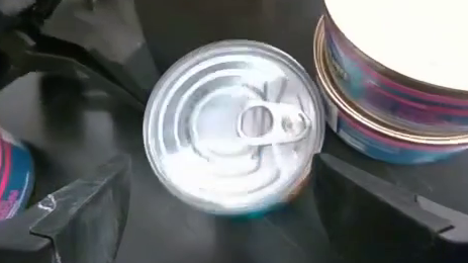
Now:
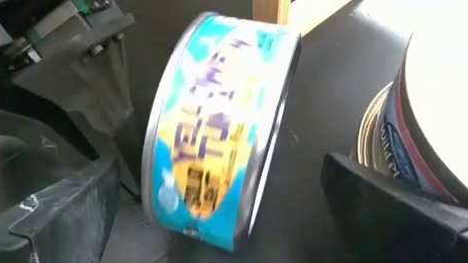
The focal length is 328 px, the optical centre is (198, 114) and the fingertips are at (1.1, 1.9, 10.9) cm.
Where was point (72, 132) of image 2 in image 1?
[96, 64]
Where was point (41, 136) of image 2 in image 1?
[76, 69]
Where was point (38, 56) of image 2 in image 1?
[55, 9]
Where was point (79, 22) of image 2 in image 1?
out of view
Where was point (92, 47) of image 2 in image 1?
out of view
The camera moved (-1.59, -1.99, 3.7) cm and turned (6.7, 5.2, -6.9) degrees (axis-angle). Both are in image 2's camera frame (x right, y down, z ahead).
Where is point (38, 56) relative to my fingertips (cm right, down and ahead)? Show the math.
In image 1: (55, 9)
Lens distortion: small
Corrected for the turn = (55, 9) rotated by (-6.7, -5.2, 6.9) degrees = (35, 28)
Shift in y = 28 − 56 = -28 px
Pixels from centre = 28 − 114 = -86 px
Depth = (focal length × move down − pixels from centre × move ahead) / shift = (328 × (-1.99) − (-86) × 3.7) / (-28) = (-652.72 − (-318.2)) / (-28) = -334.52 / (-28) = 11.9 cm
Right of the camera = (x − centre x) × depth / focal length = (38 − 198) × 11.9 / 328 = -5.8 cm
Down from the camera = (y − centre y) × depth / focal length = (56 − 114) × 11.9 / 328 = -2.1 cm
From the fingertips = (right, down, depth) − fingertips = (-5.8, -2.1, 11.9) − (1.1, 1.9, 10.9) = (-6.9, -4.0, 1.0) cm
Would closing now pinch that exact spot? no
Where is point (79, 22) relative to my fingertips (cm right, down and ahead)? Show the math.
In image 1: out of view, so can't triangulate
Estimated depth ≈ 11.1 cm
Right of the camera = (x − centre x) × depth / focal length = (79 − 198) × 11.1 / 328 = -4.0 cm
Down from the camera = (y − centre y) × depth / focal length = (22 − 114) × 11.1 / 328 = -3.1 cm
From the fingertips = (right, down, depth) − fingertips = (-4.0, -3.1, 11.1) − (1.1, 1.9, 10.9) = (-5.1, -5.0, 0.2) cm
Would closing now pinch that exact spot? no
